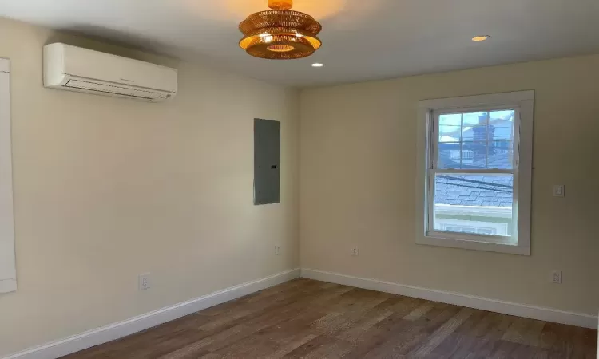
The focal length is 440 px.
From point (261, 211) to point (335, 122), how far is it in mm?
1345

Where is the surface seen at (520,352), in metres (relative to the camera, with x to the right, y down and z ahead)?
(1.65, 1.29, 3.26)

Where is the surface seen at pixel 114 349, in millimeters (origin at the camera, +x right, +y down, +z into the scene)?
(-1371, 1265, 3242)

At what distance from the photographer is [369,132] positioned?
16.0 ft

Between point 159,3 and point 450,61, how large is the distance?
256cm

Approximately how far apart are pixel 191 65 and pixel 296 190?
6.77 ft

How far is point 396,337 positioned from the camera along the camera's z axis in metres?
3.53

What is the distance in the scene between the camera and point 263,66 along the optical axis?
13.6 feet

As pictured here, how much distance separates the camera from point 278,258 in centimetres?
514

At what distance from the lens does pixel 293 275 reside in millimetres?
5355

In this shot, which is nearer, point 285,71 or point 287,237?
point 285,71

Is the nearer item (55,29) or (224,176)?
(55,29)

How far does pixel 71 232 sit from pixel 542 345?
363 cm

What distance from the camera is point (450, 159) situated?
4.43 metres

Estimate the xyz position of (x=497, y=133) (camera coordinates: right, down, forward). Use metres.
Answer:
(1.88, -0.44, 4.16)

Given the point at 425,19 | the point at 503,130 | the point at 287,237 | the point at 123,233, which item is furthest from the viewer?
the point at 287,237

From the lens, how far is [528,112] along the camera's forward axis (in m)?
3.93

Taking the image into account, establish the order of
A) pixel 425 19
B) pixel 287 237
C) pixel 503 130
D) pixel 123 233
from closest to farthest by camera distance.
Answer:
pixel 425 19
pixel 123 233
pixel 503 130
pixel 287 237

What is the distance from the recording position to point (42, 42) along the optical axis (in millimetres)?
2994

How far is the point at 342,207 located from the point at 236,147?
4.74 feet

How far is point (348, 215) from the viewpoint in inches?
199

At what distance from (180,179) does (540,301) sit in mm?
3423

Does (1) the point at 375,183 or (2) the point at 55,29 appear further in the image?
(1) the point at 375,183
